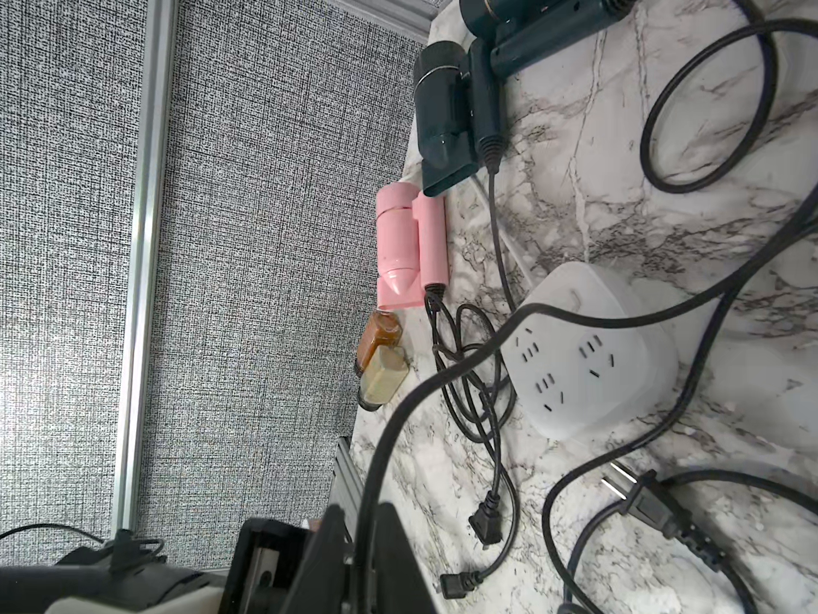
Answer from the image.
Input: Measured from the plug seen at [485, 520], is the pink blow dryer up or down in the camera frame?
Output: up
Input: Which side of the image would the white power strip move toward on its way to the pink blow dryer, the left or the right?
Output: left
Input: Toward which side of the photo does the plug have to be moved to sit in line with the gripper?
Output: left
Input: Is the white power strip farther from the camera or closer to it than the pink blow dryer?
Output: closer
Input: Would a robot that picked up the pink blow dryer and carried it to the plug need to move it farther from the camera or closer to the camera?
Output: closer
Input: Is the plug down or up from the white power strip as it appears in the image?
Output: down
